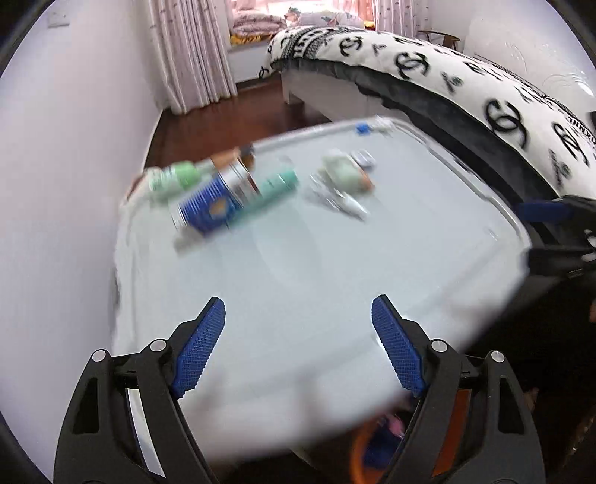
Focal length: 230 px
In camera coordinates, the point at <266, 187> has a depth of 31.3 cm.
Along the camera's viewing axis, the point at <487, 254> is 24.7 cm out.
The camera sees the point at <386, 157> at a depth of 37.9 cm.
